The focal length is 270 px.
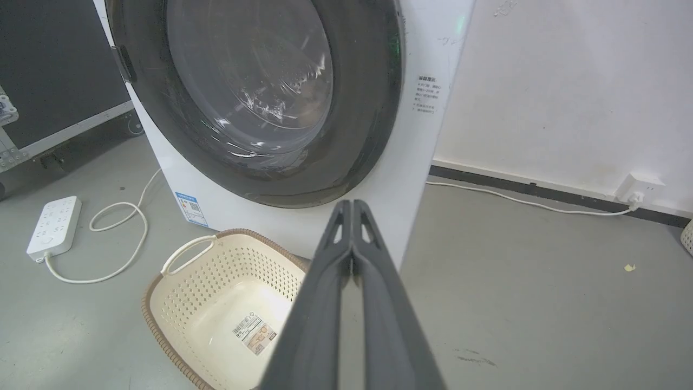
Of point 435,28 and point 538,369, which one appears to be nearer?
point 435,28

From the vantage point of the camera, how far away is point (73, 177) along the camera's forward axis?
0.973 metres

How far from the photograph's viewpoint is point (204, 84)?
0.481 metres

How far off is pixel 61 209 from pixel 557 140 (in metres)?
1.573

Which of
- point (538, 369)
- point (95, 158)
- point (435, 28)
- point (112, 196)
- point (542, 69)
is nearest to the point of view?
point (435, 28)

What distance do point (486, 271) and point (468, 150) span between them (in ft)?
1.392

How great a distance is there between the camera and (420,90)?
34.4cm

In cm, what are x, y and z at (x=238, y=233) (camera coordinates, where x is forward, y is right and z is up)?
(57.5, -23.3, -8.7)

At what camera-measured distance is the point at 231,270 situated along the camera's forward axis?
2.031ft

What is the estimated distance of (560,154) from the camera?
32.52 inches

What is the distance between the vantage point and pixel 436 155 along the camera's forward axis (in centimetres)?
96.8

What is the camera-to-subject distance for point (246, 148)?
50.8 cm

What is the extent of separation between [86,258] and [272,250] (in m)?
0.562

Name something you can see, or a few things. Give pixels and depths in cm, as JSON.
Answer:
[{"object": "door", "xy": [363, 109], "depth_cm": 33.8}]

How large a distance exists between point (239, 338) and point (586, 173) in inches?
43.72

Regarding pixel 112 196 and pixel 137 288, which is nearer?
pixel 137 288

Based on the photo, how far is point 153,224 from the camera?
2.595 ft

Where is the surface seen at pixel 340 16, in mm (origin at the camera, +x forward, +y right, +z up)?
(295, -5, 200)
